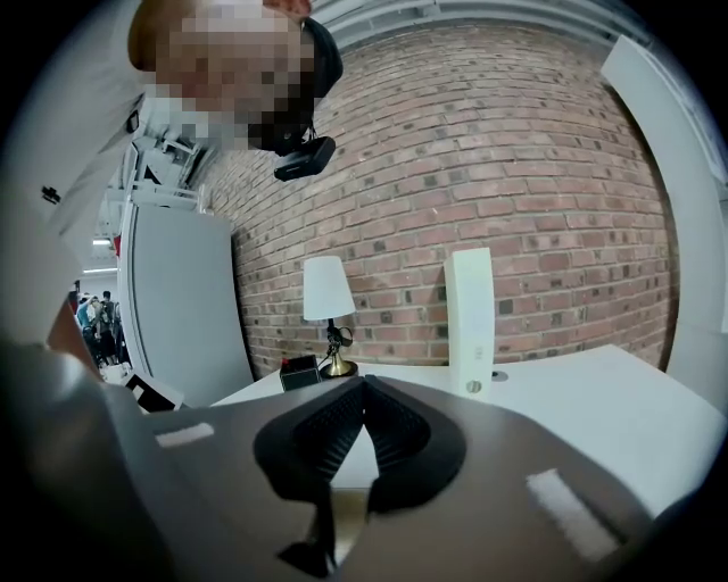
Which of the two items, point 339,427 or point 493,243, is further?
point 493,243

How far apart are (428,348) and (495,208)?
47.0 cm

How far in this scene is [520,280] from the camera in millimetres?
393

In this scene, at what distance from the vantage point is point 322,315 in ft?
1.469

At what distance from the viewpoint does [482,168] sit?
0.395 metres

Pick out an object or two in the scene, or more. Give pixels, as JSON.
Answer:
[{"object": "brick wall", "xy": [512, 148]}]

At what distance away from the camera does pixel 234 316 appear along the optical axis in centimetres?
78.5

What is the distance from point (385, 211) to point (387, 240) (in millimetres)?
95

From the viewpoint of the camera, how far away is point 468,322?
249mm

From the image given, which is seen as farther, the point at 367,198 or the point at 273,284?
the point at 273,284

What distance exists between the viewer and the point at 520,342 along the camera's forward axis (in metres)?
0.401

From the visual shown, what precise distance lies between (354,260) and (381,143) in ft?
1.440

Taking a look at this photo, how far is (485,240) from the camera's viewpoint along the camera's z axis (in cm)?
42.3

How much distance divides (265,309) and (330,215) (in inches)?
22.32

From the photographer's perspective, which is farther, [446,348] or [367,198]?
[367,198]

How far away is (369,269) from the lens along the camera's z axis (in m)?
0.567

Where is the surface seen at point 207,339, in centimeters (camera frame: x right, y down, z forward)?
(-74.2, 23.5, 62.7)

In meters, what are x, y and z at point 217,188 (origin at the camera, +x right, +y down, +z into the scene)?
(-1.142, -0.790, 0.975)
